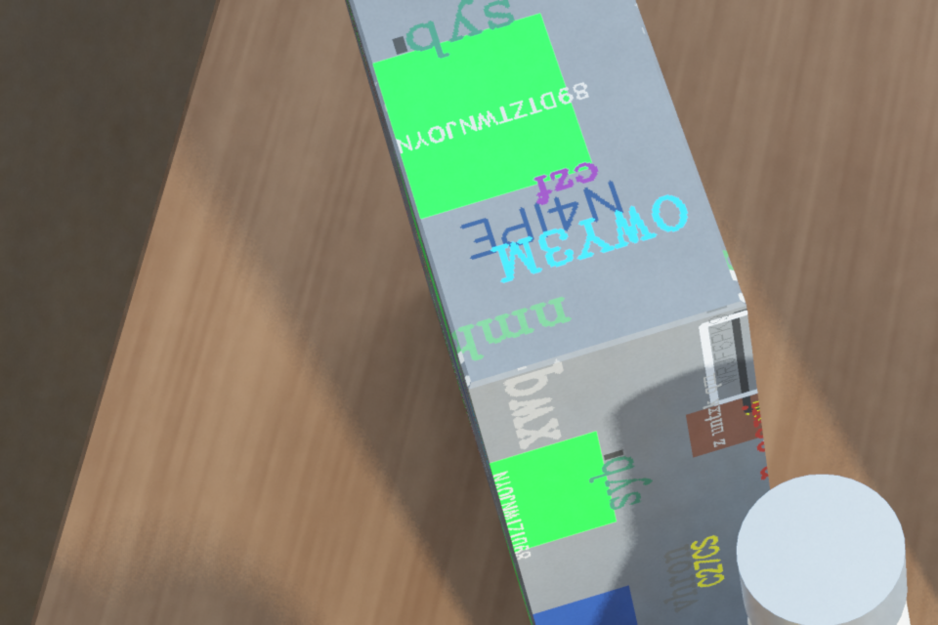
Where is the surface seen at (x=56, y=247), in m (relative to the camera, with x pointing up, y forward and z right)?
(0.024, 1.243, -0.152)

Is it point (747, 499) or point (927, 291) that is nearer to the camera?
point (747, 499)

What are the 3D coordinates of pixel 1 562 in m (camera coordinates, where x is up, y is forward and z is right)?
(-0.091, 1.226, -0.170)

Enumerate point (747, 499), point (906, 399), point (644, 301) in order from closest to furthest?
point (644, 301) → point (747, 499) → point (906, 399)

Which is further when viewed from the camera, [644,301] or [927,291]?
[927,291]

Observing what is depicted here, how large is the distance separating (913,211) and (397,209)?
14.0 cm

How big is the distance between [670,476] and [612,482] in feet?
0.04

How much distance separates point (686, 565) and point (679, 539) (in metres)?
0.01

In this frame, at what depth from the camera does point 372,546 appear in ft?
2.87

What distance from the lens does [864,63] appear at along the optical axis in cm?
92.7

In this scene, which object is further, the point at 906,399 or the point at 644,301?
the point at 906,399

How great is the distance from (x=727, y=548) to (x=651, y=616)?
0.03 meters

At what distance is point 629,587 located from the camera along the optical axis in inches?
28.23

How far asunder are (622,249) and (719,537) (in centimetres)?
9.5

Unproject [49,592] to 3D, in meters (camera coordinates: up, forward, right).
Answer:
(-0.073, 0.881, -0.110)

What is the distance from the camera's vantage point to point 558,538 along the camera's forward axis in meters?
0.69

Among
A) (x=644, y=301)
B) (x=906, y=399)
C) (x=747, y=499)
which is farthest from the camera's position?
(x=906, y=399)

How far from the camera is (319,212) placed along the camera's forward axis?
0.93 m

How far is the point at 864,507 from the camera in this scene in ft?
1.99

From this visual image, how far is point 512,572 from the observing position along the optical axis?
34.06 inches

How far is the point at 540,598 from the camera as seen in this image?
0.71 m

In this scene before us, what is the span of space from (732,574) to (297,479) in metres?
0.19

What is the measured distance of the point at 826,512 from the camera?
606 mm
